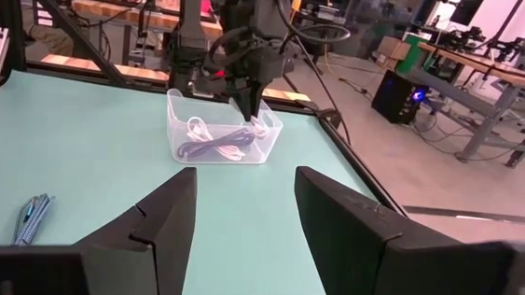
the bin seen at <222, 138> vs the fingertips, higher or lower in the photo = higher
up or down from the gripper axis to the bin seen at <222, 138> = down
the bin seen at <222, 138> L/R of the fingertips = left
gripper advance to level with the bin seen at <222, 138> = 373 mm
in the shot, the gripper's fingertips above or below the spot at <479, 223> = above
